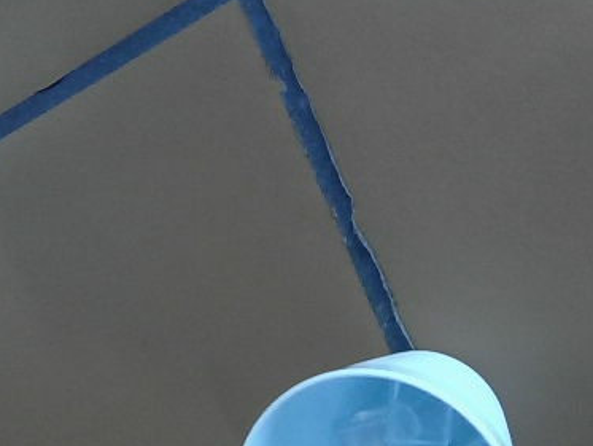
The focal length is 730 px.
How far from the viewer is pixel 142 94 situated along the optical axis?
0.988 ft

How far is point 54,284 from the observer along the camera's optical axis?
1.040ft

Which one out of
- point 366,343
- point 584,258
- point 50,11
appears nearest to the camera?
point 584,258

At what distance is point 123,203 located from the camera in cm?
30.5

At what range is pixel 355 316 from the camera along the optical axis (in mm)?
272

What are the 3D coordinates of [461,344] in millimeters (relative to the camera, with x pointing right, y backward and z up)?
(59, -259, -43)

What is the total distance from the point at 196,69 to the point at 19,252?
11.3 cm

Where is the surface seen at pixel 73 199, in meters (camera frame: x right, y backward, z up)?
(-0.094, -0.313, 0.010)

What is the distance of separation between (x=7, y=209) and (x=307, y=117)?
143 mm

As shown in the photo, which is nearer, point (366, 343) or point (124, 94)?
point (366, 343)

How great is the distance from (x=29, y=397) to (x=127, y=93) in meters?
0.138

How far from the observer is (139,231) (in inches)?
11.92

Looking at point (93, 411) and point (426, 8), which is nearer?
point (426, 8)

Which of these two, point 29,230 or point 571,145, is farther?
point 29,230

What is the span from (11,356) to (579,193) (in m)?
0.243

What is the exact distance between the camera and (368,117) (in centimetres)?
26.9

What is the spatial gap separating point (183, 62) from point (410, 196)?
4.18 inches

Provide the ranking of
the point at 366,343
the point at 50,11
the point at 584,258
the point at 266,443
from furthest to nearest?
1. the point at 50,11
2. the point at 366,343
3. the point at 584,258
4. the point at 266,443

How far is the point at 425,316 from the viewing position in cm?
26.4

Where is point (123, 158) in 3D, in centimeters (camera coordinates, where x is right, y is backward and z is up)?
(-7.1, -30.5, 2.7)

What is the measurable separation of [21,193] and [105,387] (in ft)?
0.300

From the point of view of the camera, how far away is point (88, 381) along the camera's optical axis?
31.2cm

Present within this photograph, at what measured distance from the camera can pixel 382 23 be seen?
26.7cm
